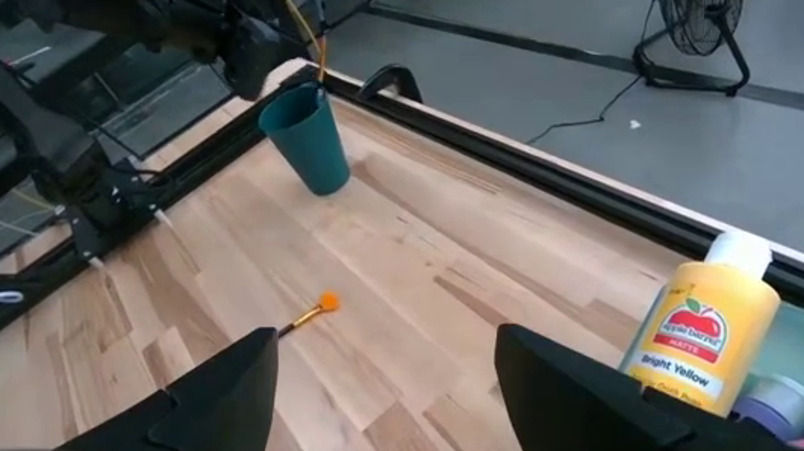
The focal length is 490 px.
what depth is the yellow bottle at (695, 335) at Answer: About 0.247 metres
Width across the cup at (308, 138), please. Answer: About 0.066 metres
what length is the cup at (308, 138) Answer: About 0.128 metres
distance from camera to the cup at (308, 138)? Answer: About 0.521 metres
